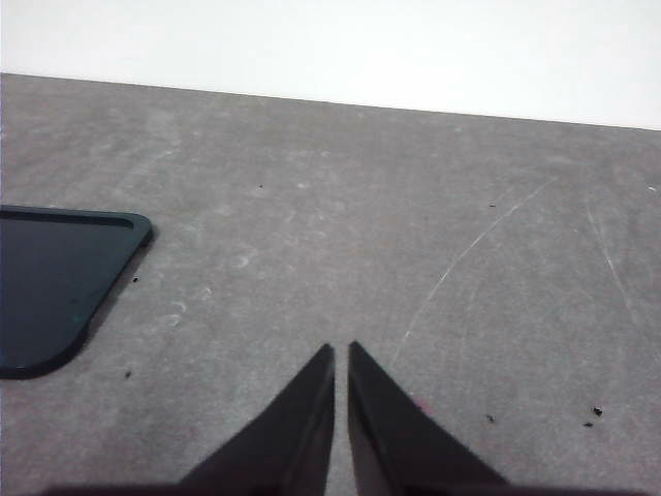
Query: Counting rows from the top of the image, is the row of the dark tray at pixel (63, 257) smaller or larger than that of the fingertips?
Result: Smaller
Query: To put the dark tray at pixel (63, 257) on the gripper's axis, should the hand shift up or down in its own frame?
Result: Down
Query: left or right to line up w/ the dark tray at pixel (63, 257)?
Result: Left
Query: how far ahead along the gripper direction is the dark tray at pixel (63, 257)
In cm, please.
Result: 20.1 cm
